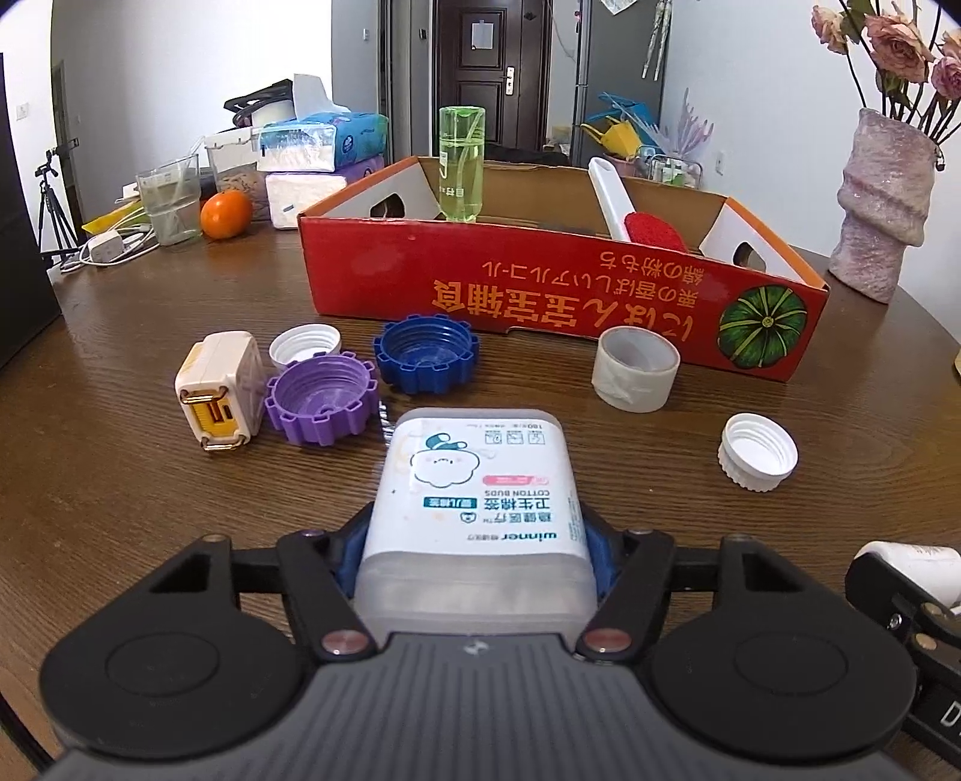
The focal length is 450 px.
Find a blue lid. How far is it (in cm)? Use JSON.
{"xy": [438, 345], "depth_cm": 24.7}
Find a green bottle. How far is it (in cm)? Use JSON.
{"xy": [462, 123], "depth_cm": 26.9}
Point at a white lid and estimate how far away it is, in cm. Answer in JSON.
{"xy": [758, 454], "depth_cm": 18.2}
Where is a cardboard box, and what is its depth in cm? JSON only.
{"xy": [539, 261], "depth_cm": 23.4}
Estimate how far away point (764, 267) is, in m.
0.28
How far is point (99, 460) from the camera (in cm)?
18.0
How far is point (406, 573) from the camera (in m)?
0.10
